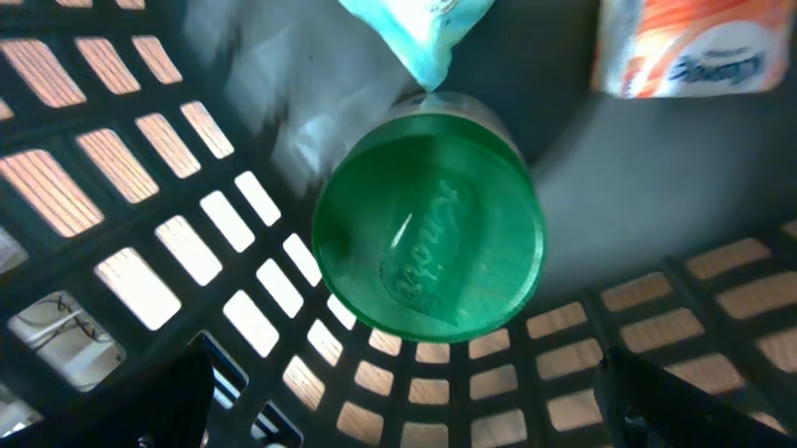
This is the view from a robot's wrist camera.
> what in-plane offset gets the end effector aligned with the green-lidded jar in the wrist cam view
right 0.9 cm and up 2.3 cm
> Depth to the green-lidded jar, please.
11.1 cm
